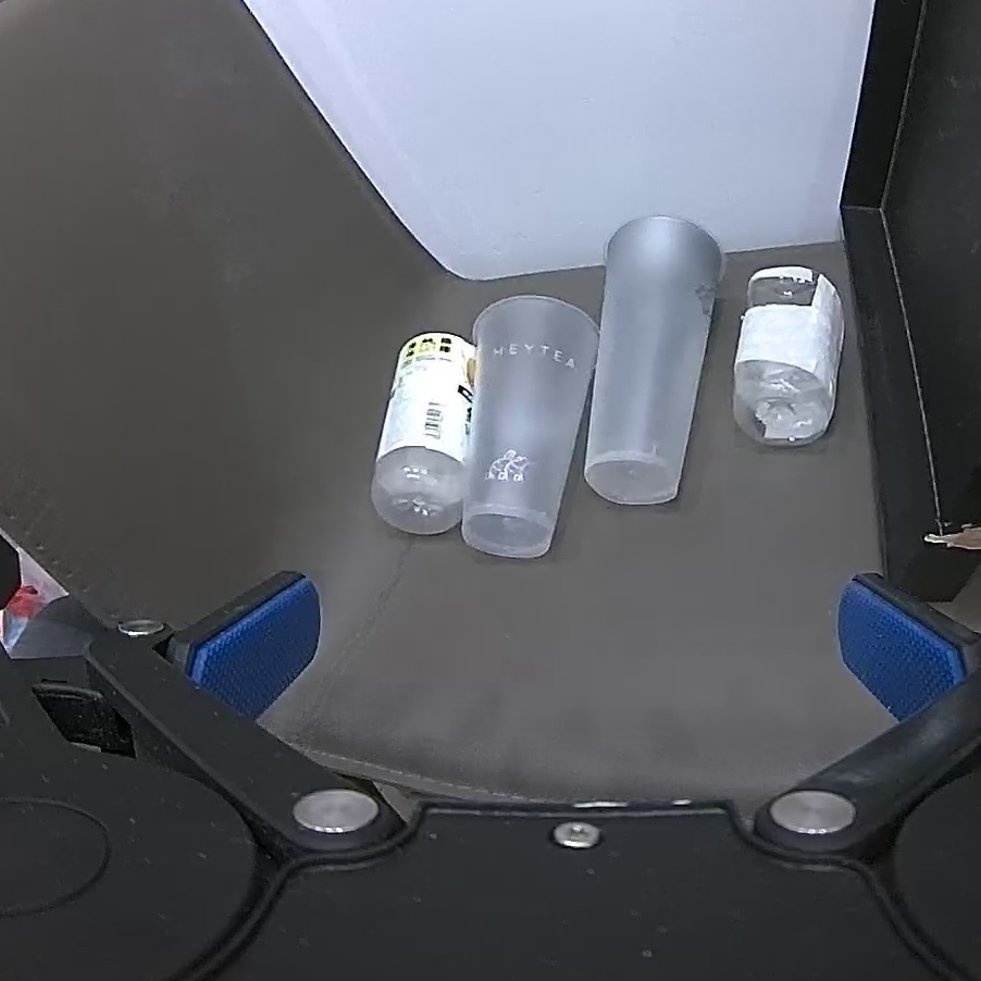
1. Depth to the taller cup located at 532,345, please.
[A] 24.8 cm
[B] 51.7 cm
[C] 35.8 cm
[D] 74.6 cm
[B]
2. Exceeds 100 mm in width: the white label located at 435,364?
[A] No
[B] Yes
[A]
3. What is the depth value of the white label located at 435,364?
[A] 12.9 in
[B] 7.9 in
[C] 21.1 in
[C]
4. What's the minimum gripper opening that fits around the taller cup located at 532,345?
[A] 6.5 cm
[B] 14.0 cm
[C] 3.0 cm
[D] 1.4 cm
[A]
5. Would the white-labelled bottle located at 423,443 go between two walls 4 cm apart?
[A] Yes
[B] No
[B]
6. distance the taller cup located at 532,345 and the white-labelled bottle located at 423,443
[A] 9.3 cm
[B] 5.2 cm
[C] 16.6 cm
[A]
